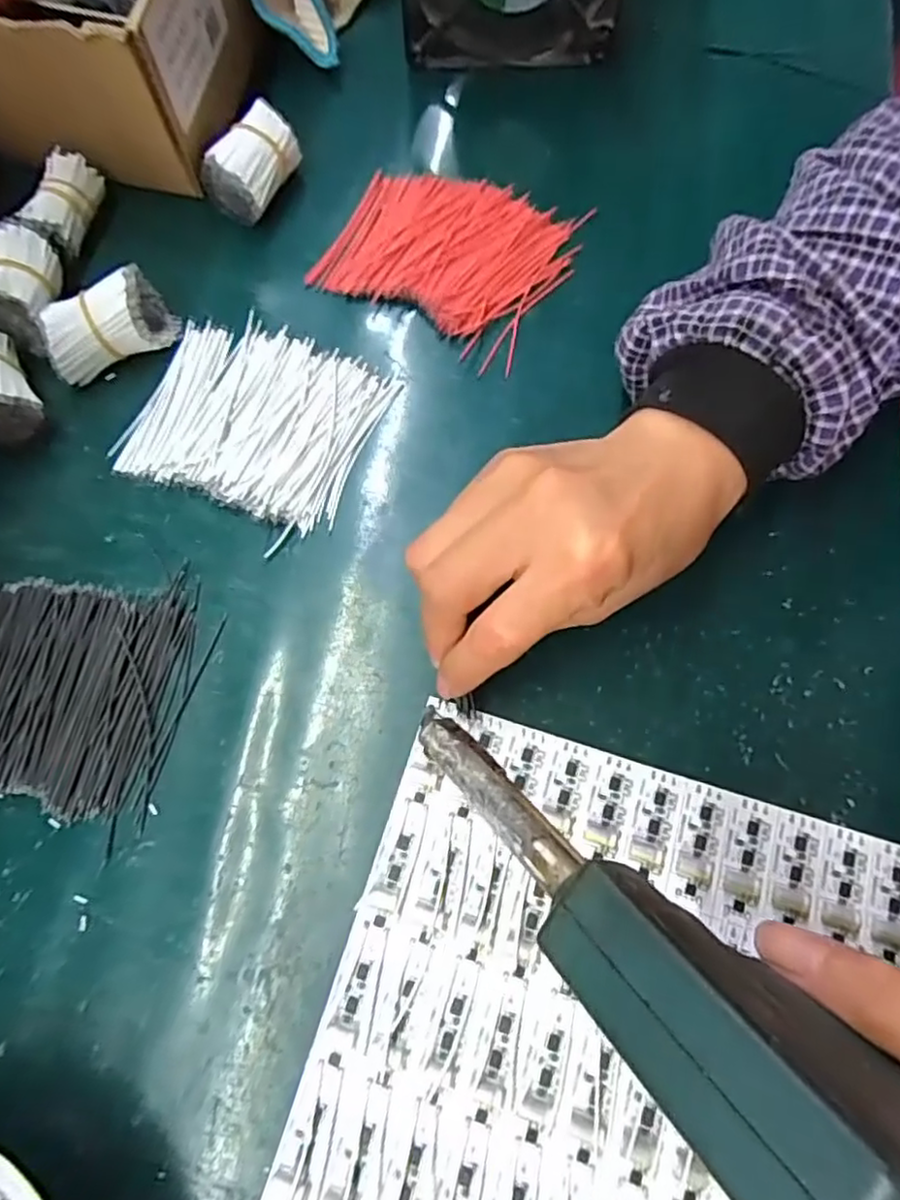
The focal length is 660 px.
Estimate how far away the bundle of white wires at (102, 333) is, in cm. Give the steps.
Opposite edges: (48, 359), (163, 297)
True span ≈ 6.2 cm
Span in pixels = √((163 − 48)² + (359 − 297)²) = 131 px
Distance from the camera = focal length × true span / span in pixels = 660 × 6.2 / 131 = 31.2 cm
